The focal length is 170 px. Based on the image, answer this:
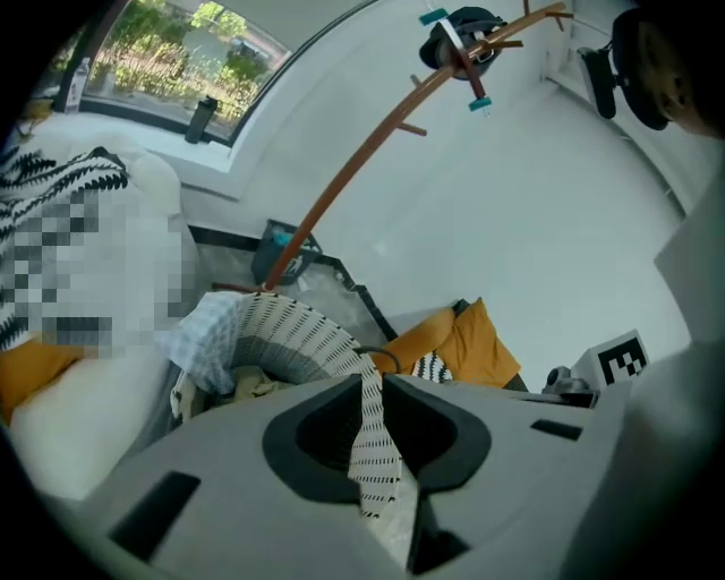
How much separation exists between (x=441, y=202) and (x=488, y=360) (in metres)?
1.016

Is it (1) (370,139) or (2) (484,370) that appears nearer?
(1) (370,139)

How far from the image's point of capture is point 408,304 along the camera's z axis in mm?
1190

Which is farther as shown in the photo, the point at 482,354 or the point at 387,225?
the point at 387,225

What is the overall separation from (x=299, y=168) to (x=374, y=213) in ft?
2.000

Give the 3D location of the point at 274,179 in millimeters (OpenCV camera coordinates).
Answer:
(-392, -481, 610)

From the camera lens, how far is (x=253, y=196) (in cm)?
61.6

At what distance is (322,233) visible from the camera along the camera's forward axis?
1.042 m

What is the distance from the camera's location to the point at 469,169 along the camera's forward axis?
3.056 feet

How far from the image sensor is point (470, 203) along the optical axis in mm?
953

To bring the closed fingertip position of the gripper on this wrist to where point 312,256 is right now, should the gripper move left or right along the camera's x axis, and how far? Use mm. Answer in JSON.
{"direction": "left", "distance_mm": 273}

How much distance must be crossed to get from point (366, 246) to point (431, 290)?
591 mm

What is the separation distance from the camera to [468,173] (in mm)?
939

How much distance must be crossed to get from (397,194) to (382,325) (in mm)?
946

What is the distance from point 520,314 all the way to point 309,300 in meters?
1.260

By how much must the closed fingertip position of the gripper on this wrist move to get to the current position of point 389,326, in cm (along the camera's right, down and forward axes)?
(16.1, 20.8, 113.9)

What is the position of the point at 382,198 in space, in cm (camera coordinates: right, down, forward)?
(10.6, -61.1, 104.9)

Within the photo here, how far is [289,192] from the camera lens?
0.698m

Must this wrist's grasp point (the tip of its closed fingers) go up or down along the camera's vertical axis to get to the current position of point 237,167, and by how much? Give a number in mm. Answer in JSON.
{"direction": "up", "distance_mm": 525}

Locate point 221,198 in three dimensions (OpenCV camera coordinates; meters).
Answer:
(-0.598, -0.384, 0.536)

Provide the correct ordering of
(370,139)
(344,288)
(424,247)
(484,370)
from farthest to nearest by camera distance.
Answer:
(344,288) → (424,247) → (484,370) → (370,139)

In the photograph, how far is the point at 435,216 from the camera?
1067mm

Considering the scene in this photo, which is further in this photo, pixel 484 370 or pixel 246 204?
pixel 484 370

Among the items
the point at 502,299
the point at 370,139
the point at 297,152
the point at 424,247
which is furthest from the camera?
the point at 424,247

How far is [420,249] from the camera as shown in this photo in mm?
1130

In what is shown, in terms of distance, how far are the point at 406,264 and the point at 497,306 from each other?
2.159ft

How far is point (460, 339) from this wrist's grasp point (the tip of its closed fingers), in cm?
75.1
